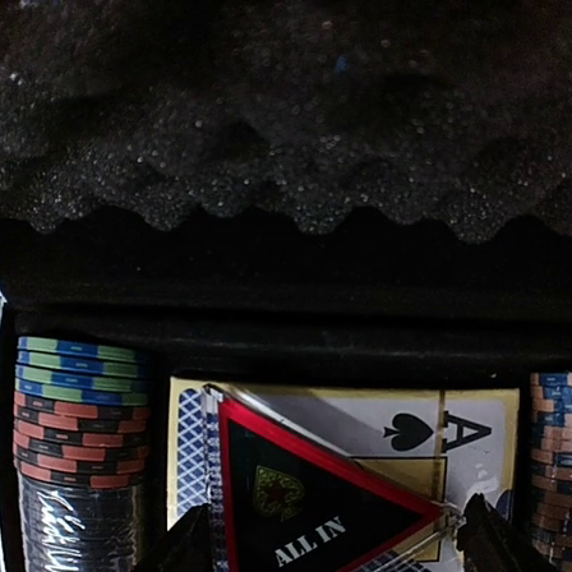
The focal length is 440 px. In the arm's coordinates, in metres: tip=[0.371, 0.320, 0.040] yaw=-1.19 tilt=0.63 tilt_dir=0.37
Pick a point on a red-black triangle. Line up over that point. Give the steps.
Red-black triangle: pixel (305, 517)
Going straight down, the gripper lands at: (338, 525)
Offset right in the image ≈ -0.008 m
Offset up in the image ≈ 0.002 m
Image right, in the arm's axes = (cos(yaw), sin(yaw)) = (cos(-1.19), sin(-1.19)) = (0.372, -0.928)
Image up, in the arm's axes = (-sin(yaw), cos(yaw)) = (0.928, 0.372)
Move = offset right × image right + offset up × image up = -0.008 × (0.372, -0.928) + 0.002 × (0.928, 0.372) = (-0.001, 0.008) m
Target = tip + move = (0.371, 0.320) + (-0.001, 0.008) = (0.370, 0.328) m
Length of the move = √((-0.001)² + 0.008²) = 0.008 m
Lined up to begin with (within 0.02 m)? 0.008 < 0.02, so yes
